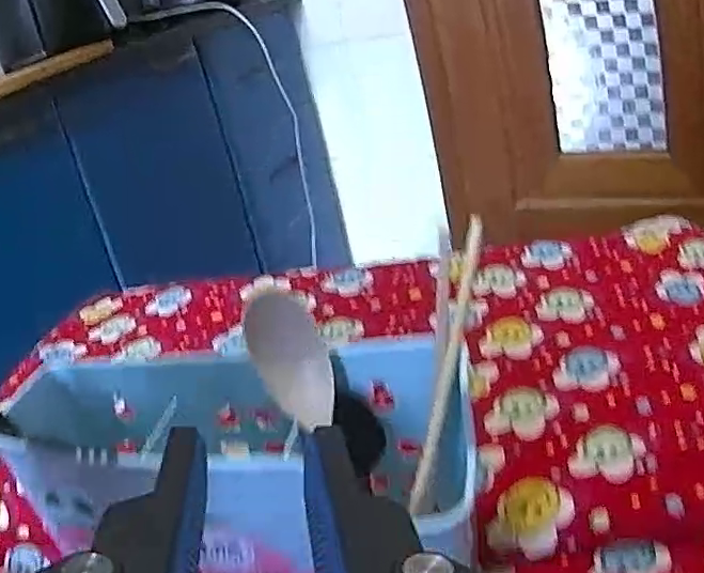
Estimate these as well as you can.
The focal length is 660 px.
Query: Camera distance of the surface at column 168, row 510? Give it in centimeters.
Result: Measured from the camera, the surface at column 168, row 510 is 9.1 cm away.
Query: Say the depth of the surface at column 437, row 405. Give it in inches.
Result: The surface at column 437, row 405 lies at roughly 9.5 in from the camera.
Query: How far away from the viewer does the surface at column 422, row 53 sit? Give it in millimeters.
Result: The surface at column 422, row 53 lies at roughly 1418 mm from the camera.
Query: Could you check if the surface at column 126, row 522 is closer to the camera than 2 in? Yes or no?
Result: No.
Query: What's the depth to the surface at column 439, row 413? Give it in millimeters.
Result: The surface at column 439, row 413 appears at a camera distance of 241 mm.
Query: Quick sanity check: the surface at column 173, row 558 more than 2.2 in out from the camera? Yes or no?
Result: Yes.
